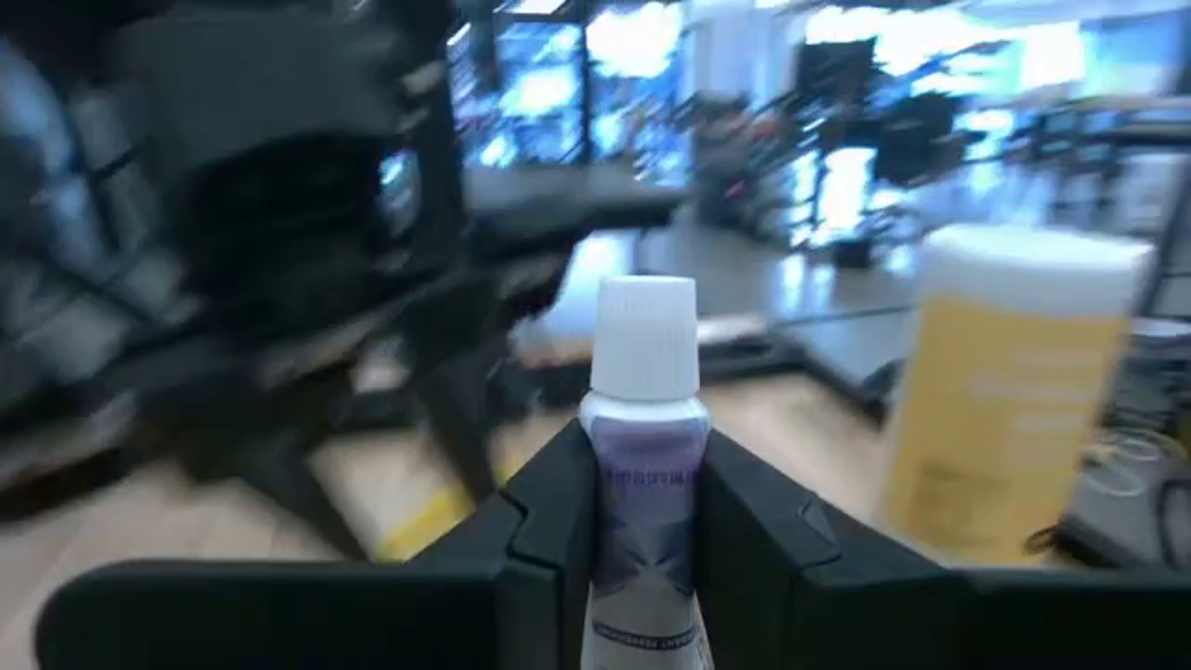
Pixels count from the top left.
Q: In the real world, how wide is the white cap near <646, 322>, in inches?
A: 0.6 inches
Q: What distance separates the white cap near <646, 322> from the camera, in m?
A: 0.089 metres
